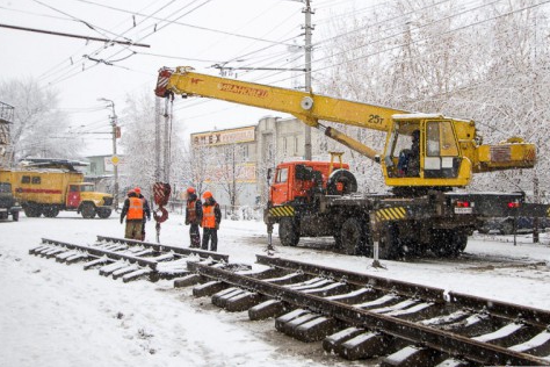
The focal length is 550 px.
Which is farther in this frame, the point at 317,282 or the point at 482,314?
the point at 317,282

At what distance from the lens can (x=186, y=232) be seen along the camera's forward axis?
2262cm

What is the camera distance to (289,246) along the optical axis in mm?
17468

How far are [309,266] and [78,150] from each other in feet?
183

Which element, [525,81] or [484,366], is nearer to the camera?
[484,366]

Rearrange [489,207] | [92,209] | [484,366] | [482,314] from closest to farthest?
[484,366]
[482,314]
[489,207]
[92,209]

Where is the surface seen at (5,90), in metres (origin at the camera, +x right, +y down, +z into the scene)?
(-26.73, -9.31, 55.74)

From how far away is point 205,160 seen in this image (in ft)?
154

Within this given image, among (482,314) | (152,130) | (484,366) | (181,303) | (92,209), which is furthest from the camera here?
(152,130)

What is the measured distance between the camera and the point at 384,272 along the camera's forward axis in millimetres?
11321

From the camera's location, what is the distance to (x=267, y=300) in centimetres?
765

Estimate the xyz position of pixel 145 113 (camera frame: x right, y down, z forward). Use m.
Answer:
(-12.29, -6.71, 52.71)

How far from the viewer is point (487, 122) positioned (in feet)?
61.6

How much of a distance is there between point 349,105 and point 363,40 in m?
12.6

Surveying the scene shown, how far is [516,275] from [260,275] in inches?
217

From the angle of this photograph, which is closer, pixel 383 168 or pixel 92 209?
pixel 383 168

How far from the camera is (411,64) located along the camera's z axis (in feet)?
75.5

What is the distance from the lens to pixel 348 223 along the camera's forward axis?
1491 cm

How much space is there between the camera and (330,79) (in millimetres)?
26553

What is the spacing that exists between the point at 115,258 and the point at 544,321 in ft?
29.4

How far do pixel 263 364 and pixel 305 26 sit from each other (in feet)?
57.9

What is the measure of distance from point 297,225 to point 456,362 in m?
12.6

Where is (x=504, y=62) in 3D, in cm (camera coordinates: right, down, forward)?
(823, -435, 1900)
